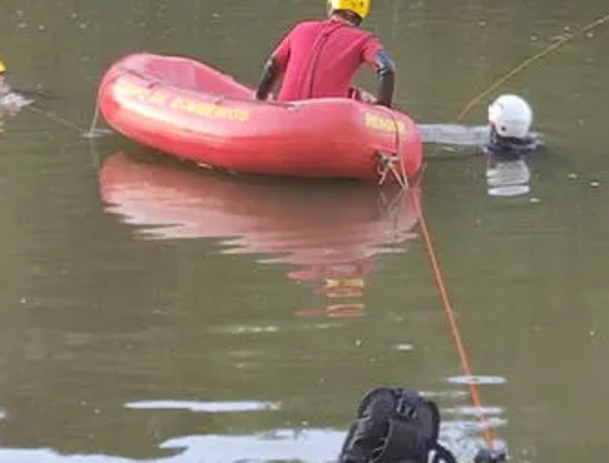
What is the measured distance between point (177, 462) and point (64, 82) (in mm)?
6209

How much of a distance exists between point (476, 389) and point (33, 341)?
5.82ft

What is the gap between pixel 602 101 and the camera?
10852 mm

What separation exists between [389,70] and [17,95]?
118 inches

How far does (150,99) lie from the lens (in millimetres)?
9463

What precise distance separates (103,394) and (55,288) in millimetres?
1293

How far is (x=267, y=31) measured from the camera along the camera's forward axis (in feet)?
44.1

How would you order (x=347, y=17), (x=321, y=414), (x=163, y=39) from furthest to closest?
(x=163, y=39)
(x=347, y=17)
(x=321, y=414)

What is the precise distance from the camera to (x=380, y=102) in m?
9.07

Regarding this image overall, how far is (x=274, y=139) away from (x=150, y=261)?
1.34 m

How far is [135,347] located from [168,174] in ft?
9.32

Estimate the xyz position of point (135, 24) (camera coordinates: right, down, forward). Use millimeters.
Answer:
(-1359, -1665, 13703)

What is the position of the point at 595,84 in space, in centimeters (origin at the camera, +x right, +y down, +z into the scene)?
(191, -96, 1129)

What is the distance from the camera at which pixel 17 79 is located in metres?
11.5

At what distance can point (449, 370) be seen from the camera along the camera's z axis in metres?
6.43

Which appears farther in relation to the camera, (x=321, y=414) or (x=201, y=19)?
(x=201, y=19)

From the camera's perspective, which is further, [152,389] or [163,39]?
[163,39]

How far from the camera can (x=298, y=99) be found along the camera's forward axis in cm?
904

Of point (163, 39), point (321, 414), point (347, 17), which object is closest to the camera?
point (321, 414)

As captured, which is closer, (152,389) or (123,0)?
(152,389)

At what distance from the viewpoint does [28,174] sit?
9203mm

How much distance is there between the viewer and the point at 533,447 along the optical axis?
572cm

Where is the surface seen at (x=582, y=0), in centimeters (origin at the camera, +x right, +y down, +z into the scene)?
(239, -198, 1475)
